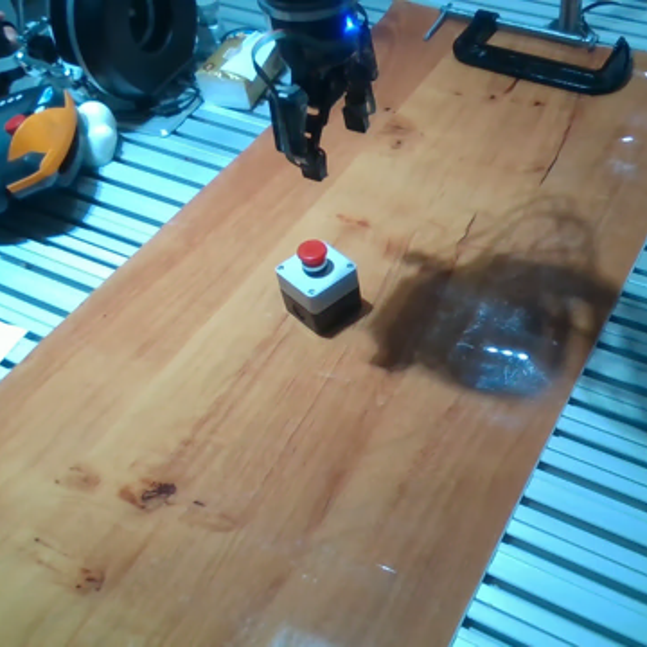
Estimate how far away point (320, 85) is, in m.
0.760
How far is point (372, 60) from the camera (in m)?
0.827
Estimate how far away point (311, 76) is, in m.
0.746
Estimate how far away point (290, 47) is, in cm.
72.6
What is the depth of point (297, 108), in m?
0.736
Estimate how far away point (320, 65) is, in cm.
73.3
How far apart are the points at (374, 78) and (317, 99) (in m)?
0.101
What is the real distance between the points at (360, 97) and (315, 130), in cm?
8.9
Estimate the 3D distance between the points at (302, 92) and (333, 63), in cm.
4.0
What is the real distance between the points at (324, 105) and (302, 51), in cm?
5.8
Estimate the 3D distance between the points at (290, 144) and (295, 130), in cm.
2.4
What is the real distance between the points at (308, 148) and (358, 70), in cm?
12.1
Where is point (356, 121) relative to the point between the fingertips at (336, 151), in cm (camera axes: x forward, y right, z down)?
1.8, 1.8, -3.6
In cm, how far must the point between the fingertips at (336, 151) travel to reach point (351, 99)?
5.5
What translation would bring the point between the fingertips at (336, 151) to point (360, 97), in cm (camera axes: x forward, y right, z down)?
-0.6, 2.5, -5.4
